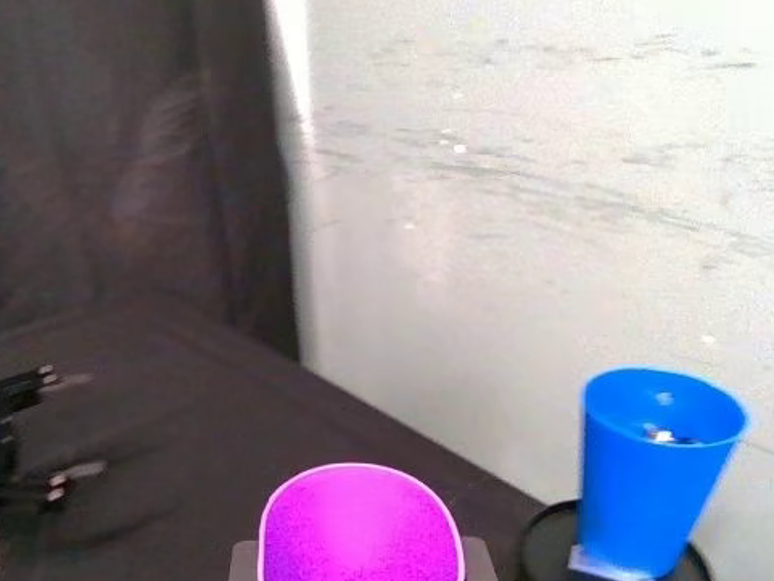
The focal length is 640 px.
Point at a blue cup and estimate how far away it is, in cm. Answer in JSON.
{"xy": [629, 436], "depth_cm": 24.9}
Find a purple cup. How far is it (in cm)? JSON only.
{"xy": [362, 554], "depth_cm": 17.3}
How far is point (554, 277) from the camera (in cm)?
70.7
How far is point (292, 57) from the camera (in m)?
0.938
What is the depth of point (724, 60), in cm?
50.7
